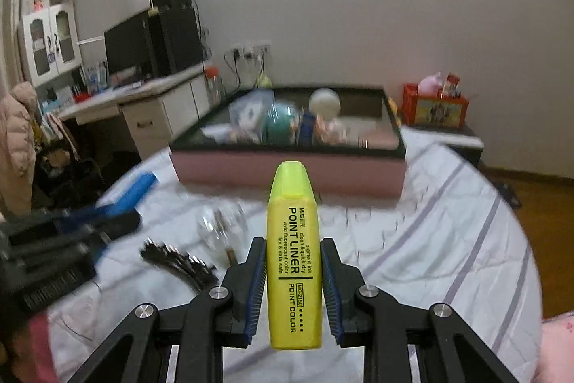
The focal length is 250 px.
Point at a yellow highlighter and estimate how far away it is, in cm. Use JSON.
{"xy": [294, 262], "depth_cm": 10.3}
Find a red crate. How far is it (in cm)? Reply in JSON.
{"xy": [434, 108], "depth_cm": 102.5}
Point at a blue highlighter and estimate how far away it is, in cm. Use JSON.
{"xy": [133, 193], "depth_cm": 15.8}
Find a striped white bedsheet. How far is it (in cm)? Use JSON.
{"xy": [437, 249], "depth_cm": 18.6}
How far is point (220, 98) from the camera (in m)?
1.349
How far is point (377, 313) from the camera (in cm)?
6.4
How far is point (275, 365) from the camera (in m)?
0.129
